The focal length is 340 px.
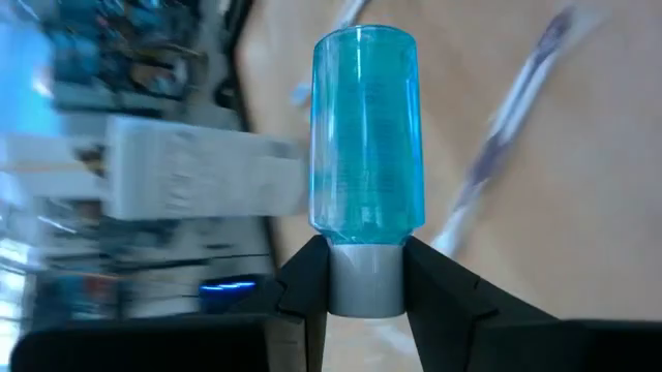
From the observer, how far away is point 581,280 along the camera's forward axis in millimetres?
187

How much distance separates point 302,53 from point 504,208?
339mm

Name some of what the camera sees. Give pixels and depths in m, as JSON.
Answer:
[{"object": "teal tube", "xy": [368, 130], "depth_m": 0.098}]

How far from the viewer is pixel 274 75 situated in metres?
0.53

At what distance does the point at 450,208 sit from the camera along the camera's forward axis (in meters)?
0.26

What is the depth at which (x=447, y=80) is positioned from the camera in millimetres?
263

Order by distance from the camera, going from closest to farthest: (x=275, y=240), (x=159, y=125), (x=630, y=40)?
1. (x=630, y=40)
2. (x=159, y=125)
3. (x=275, y=240)

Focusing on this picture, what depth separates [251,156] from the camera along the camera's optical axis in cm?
38.0

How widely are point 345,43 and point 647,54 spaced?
0.17 meters

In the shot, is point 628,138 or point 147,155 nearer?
point 628,138

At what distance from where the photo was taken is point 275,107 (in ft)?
1.71

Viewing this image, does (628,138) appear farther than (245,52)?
No

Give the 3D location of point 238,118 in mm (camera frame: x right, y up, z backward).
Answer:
(-180, 134, -633)

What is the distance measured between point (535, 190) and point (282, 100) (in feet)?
1.24

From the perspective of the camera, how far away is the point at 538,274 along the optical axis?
8.10 inches

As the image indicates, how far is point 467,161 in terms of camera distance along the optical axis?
24.7cm

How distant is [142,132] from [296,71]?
22.5 cm

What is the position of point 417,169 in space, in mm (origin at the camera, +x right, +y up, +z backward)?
(25, 6, -100)
